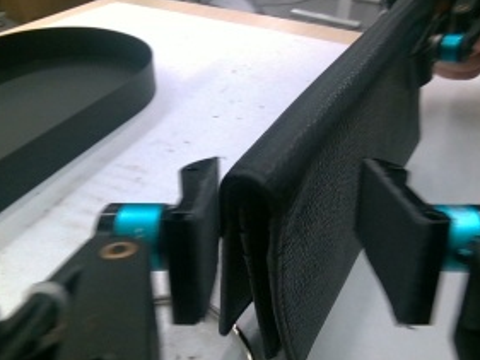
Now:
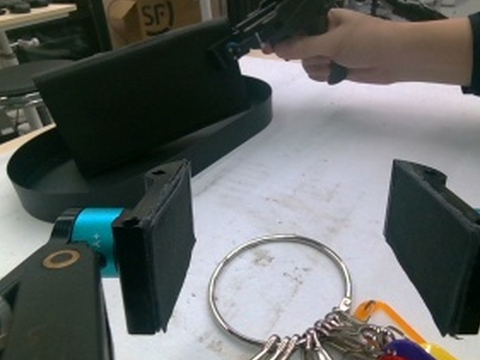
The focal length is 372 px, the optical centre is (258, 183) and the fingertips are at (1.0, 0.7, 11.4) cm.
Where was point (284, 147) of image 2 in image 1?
[168, 138]
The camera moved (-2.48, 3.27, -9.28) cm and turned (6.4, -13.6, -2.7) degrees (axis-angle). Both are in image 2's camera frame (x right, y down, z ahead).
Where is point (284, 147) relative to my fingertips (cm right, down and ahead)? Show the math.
Same point in image 1: (168, 138)
Lens distortion: small
Without the rotation = (168, 138) rotated by (-6.4, 13.6, 2.7) degrees = (260, 179)
Shift in y = 179 - 147 = 32 px
Pixels from centre = 179 - 183 = -4 px
Depth = (focal length * move down - pixels from centre * move ahead) / shift = (372 * 3.27 - (-4) * (-9.28)) / 32 = (1216.44 - 37.12) / 32 = 1179.32 / 32 = 36.9 cm
Right of the camera = (x - centre x) * depth / focal length = (284 - 258) * 36.9 / 372 = 2.6 cm
Down from the camera = (y - centre y) * depth / focal length = (147 - 183) * 36.9 / 372 = -3.6 cm
Offset = (right, down, depth) - fingertips = (2.6, -3.6, 36.9) - (1.0, 0.7, 11.4) = (1.6, -4.3, 25.5) cm
Between the fingers? no
